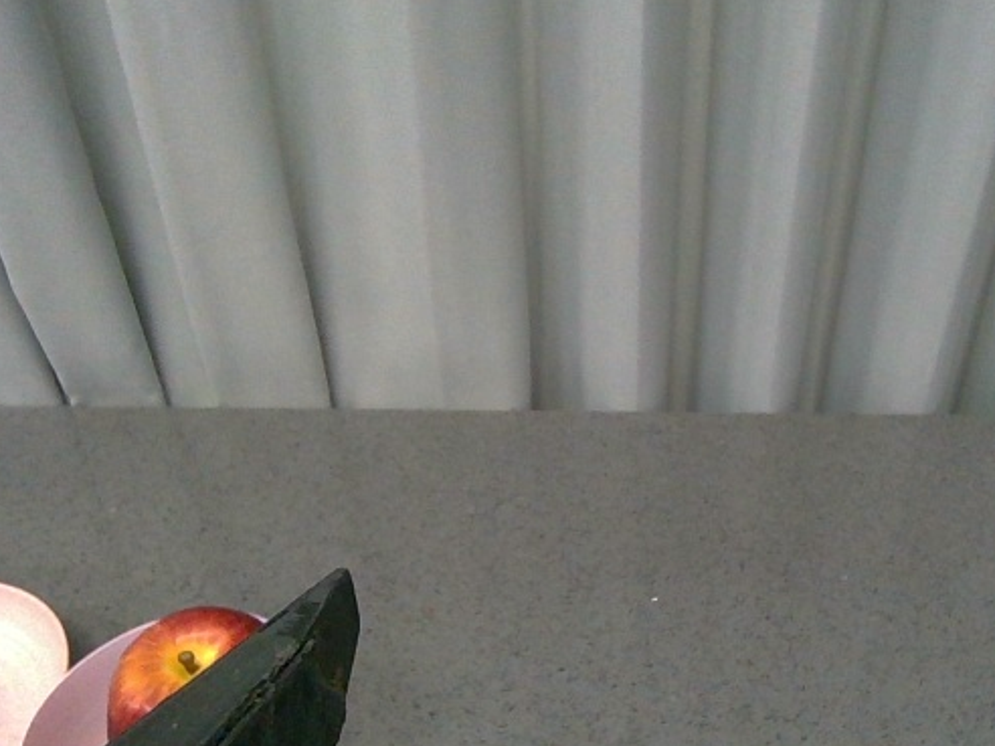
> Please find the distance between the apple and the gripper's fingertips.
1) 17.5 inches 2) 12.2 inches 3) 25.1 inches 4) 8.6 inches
2
